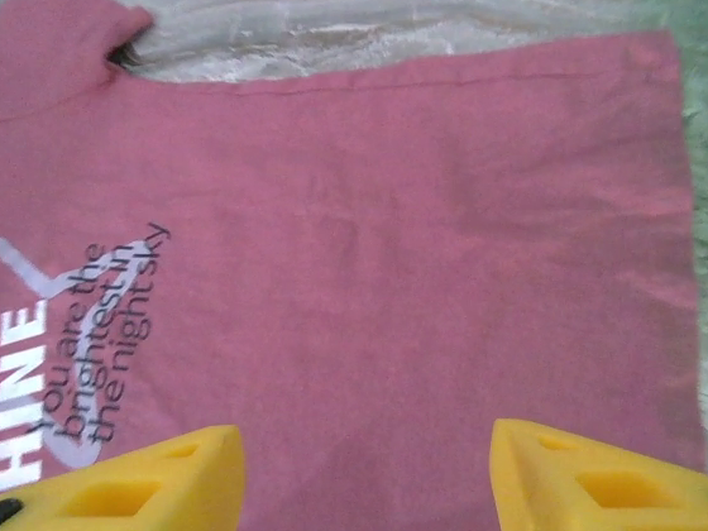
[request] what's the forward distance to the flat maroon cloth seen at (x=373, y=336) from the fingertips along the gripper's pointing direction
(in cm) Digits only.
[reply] 15.4
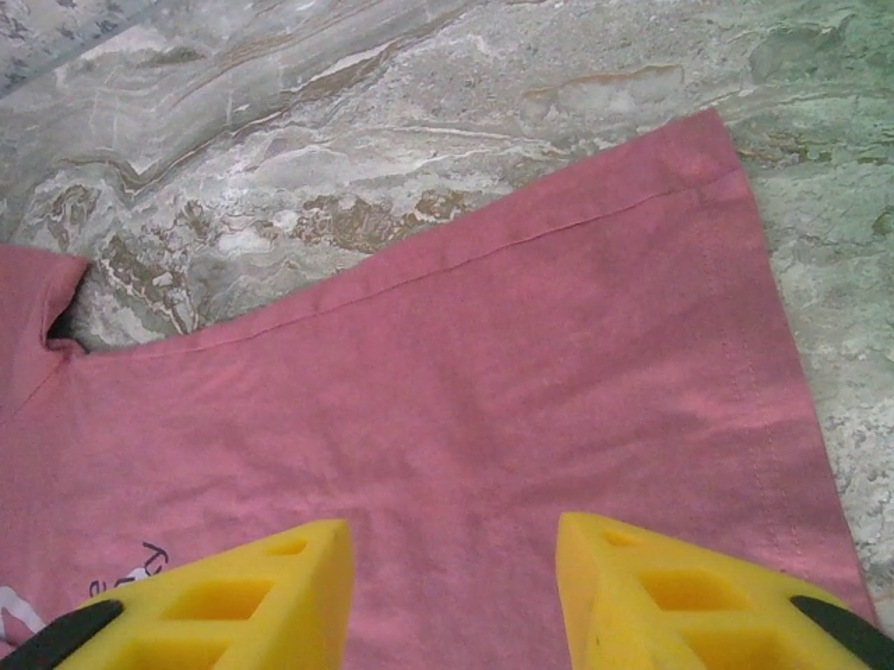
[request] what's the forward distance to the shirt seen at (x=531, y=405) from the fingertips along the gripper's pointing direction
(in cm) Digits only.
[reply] 11.9
